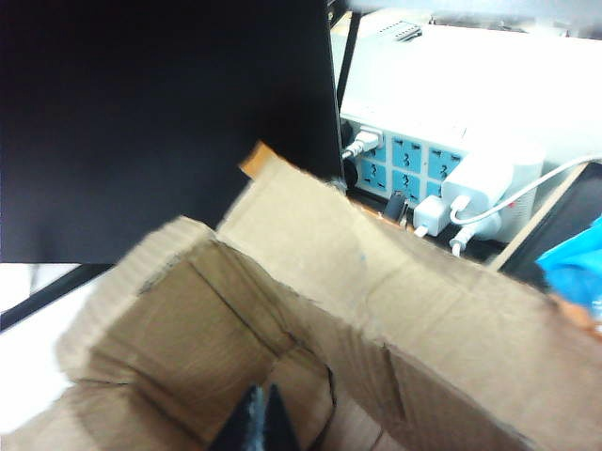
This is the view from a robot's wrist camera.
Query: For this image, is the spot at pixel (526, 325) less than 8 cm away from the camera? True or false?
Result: False
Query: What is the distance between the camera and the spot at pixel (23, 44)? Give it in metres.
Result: From the viewpoint of this photo, the spot at pixel (23, 44) is 0.264 m away.
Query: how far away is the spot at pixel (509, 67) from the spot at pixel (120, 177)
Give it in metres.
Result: As the crow flies, the spot at pixel (120, 177) to the spot at pixel (509, 67) is 0.430 m.
